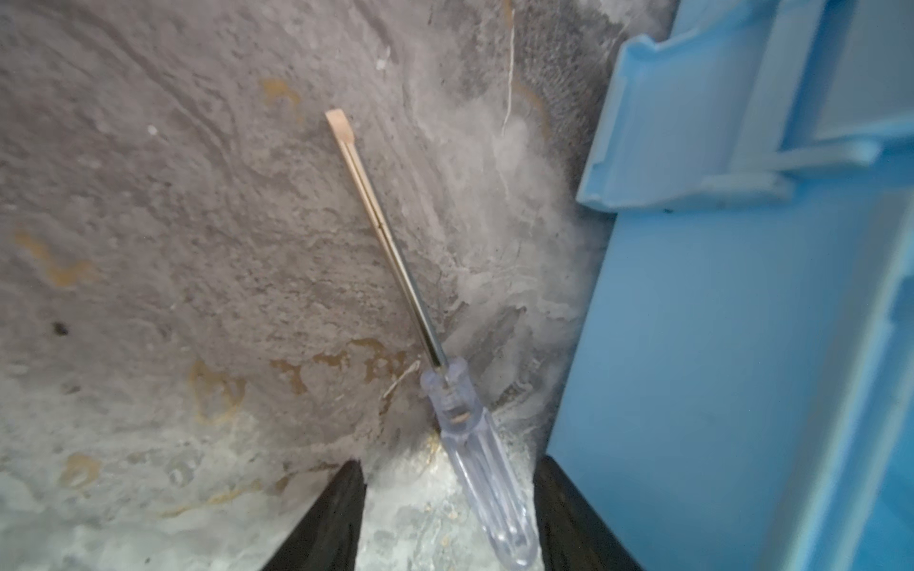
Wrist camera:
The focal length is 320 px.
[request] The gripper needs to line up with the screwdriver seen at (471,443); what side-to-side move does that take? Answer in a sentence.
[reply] Laterally, the screwdriver seen at (471,443) lies away from the gripper tips by 0.9 cm to the right.
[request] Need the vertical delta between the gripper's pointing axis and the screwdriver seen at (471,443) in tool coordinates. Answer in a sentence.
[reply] To bring the jaws onto the screwdriver seen at (471,443) vertically in the wrist view, the gripper should travel 0.1 cm up.
